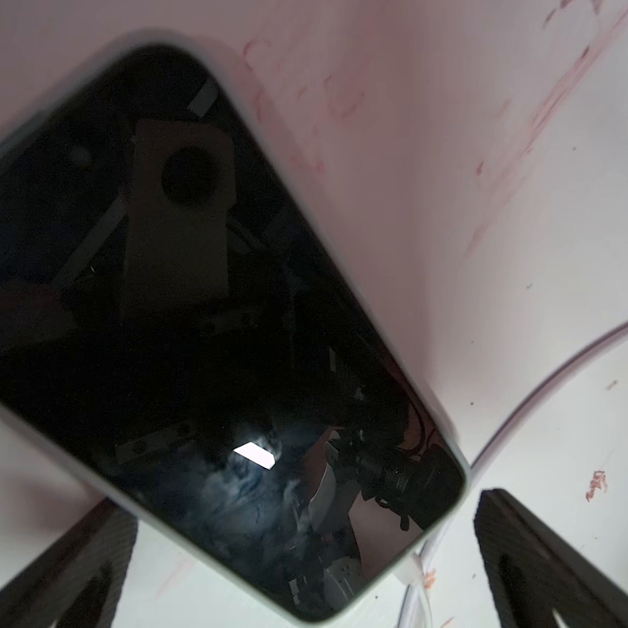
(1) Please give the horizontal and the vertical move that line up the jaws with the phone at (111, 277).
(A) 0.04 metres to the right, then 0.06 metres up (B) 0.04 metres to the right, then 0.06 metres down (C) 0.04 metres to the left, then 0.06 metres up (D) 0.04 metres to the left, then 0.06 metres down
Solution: C
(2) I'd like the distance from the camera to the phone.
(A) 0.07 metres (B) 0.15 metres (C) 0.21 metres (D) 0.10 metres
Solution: A
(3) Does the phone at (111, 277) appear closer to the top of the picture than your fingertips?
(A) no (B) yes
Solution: B
